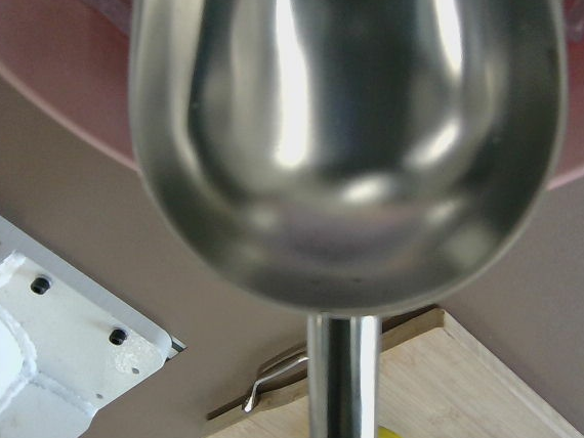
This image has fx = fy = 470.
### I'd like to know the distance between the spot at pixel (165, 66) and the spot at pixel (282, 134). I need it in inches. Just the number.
1.2

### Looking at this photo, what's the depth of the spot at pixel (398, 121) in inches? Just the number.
4.4

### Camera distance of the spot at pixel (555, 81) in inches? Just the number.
4.2

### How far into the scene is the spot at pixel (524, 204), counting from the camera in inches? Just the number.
4.3

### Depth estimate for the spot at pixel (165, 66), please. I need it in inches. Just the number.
4.2

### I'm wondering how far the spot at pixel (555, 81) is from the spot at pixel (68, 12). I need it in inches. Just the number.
5.3

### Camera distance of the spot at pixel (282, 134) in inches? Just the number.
4.4

